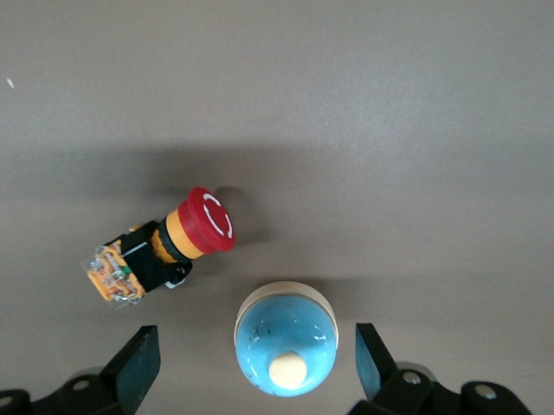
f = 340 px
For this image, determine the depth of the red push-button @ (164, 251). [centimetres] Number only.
18.1
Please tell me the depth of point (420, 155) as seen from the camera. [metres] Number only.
0.193
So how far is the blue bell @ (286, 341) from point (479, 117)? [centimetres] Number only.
16.5
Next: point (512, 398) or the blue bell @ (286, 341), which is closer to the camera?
point (512, 398)
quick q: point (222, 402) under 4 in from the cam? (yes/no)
No.
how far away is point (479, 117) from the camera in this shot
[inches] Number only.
7.4
